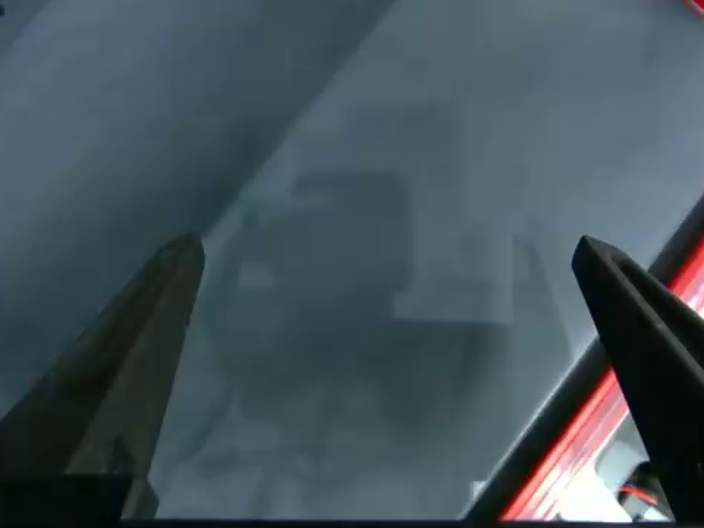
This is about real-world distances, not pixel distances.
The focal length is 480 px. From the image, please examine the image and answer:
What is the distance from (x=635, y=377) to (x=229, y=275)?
0.479ft

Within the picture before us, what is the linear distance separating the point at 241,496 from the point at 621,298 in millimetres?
143

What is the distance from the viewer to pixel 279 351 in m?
0.18

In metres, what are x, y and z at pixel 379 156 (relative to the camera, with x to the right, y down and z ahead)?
(0.011, -0.043, 0.192)

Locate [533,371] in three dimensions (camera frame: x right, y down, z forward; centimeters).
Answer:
(6.1, 3.6, 16.0)

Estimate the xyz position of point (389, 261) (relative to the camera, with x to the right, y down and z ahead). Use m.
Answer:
(0.014, -0.001, 0.181)

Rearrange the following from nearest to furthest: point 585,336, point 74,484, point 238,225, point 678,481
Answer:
1. point 74,484
2. point 678,481
3. point 585,336
4. point 238,225

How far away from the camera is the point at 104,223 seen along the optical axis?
0.21 meters

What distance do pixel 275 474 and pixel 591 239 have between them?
131 mm

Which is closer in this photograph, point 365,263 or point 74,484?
point 74,484

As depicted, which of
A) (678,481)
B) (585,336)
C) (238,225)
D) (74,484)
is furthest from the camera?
(238,225)

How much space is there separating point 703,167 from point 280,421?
0.574 feet

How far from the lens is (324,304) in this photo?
183 mm

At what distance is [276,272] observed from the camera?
0.19 metres

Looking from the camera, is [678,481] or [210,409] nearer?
[678,481]

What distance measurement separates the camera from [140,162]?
216 millimetres

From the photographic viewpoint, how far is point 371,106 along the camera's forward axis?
197 mm

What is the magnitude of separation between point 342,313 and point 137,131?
0.13 meters

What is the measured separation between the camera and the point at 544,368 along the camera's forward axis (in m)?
0.16

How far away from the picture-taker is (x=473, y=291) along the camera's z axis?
0.564 feet

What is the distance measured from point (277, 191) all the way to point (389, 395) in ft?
0.30

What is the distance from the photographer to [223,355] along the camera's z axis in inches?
7.34

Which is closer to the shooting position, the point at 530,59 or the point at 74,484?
the point at 74,484
